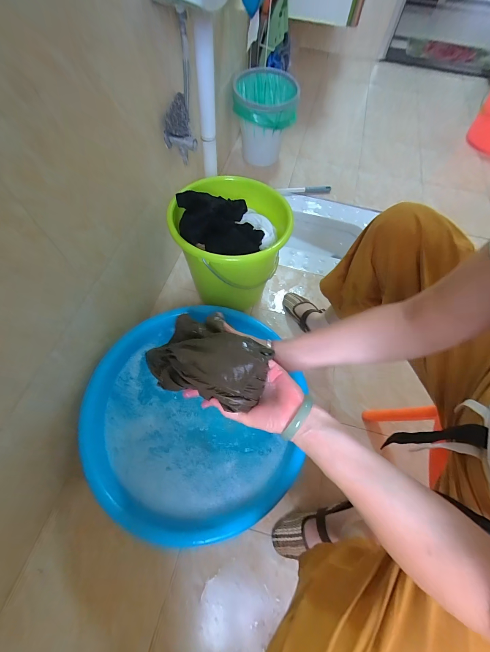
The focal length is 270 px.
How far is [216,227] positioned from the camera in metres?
0.622

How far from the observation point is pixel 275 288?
963mm

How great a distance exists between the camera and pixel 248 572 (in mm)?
600

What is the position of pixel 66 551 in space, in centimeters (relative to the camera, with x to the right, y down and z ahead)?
(-40.7, 51.4, 60.6)

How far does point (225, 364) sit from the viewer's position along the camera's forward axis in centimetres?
35.2

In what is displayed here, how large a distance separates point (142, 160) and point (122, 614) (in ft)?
3.251

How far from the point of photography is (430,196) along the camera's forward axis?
124.3 centimetres

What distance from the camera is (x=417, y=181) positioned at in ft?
4.107

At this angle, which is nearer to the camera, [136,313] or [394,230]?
[394,230]

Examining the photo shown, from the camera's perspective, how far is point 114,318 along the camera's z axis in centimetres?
68.0

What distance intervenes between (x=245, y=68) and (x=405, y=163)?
0.970 meters

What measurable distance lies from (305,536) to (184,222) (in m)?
0.763

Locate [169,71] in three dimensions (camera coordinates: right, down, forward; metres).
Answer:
(-0.174, -0.586, 0.611)

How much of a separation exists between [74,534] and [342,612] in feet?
2.070

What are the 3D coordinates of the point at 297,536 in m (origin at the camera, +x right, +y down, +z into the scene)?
(0.118, 0.474, 0.597)

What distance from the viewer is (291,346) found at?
1.407 feet

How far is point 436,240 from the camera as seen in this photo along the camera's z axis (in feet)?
1.376

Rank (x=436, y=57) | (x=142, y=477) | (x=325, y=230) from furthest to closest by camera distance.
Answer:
(x=436, y=57), (x=325, y=230), (x=142, y=477)

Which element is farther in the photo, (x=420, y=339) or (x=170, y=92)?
(x=170, y=92)

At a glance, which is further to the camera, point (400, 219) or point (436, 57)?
point (436, 57)

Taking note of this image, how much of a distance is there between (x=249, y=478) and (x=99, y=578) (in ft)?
1.308

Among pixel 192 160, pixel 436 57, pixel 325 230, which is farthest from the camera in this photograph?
pixel 436 57

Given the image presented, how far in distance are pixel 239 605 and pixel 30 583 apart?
452mm
